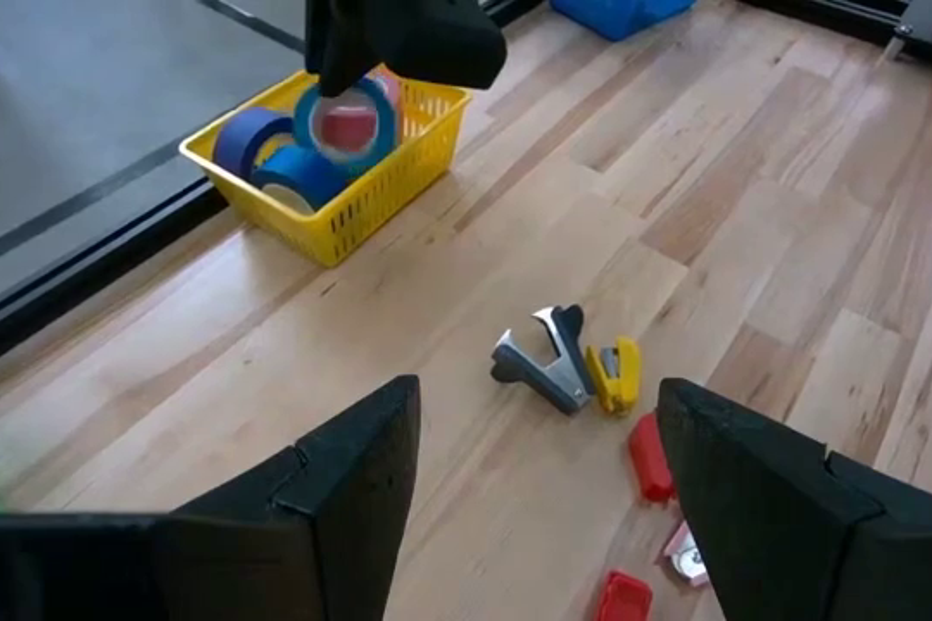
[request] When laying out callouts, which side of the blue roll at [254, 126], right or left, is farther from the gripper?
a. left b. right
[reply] a. left
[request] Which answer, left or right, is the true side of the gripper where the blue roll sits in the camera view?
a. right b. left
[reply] b. left
